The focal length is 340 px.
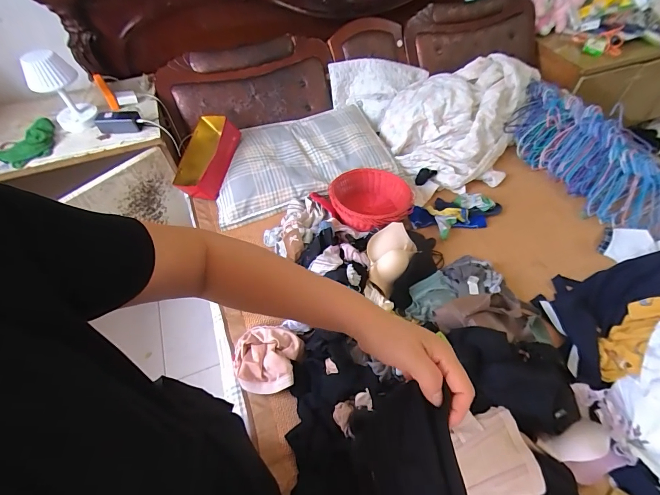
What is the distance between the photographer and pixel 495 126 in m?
1.27

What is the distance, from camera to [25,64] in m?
0.98

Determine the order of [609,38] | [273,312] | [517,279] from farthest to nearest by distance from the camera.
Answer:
[609,38], [517,279], [273,312]

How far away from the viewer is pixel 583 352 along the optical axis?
856mm

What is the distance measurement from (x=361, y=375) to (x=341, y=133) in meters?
0.92

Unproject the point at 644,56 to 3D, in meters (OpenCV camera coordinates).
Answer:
(1.500, -0.911, 1.617)

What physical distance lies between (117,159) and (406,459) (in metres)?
1.20

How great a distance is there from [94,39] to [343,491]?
5.214 feet

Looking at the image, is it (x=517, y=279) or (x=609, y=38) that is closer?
(x=517, y=279)

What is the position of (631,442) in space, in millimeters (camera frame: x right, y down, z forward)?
(673, 435, 757)

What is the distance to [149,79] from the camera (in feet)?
4.28

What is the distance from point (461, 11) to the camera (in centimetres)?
154.9

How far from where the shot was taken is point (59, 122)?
1.15 metres

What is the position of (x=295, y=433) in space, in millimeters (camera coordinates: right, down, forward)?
(-79, 423, 773)

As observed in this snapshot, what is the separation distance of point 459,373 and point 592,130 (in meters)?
1.36

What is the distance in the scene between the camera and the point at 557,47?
5.592 ft

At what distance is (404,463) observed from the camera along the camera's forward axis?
30.5cm

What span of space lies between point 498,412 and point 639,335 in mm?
452

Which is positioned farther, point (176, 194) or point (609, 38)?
point (609, 38)

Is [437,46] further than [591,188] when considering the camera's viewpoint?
Yes

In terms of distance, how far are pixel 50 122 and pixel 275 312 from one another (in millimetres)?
1253

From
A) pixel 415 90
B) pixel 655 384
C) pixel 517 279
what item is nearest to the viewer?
pixel 655 384

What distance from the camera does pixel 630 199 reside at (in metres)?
1.17
